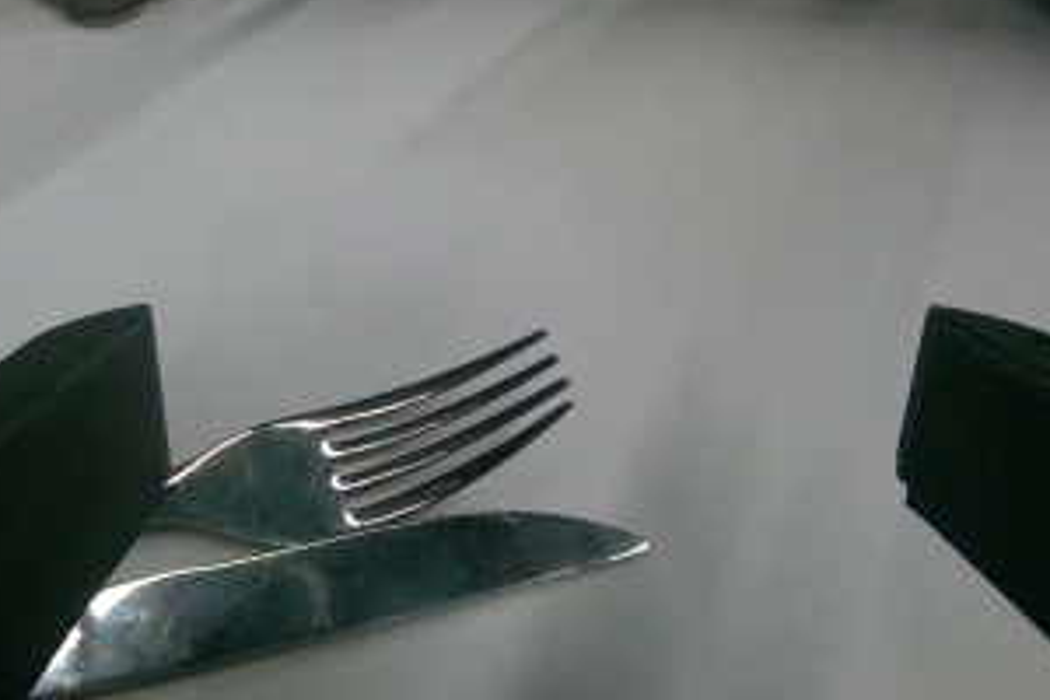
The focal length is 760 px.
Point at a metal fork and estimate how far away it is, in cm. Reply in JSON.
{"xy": [278, 488], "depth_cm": 12.9}
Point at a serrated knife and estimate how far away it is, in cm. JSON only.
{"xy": [208, 617], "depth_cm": 11.4}
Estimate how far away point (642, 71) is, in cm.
22.7
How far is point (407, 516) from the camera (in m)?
0.131
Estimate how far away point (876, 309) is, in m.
0.178
